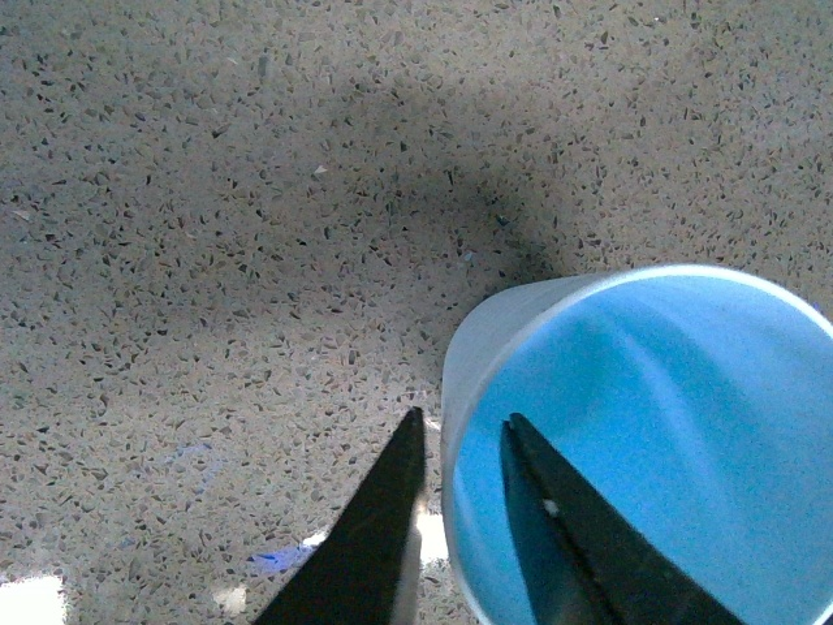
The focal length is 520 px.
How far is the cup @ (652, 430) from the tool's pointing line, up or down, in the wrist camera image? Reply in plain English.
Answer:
Looks like 2.8 cm down.
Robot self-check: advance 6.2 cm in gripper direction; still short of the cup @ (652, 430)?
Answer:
no
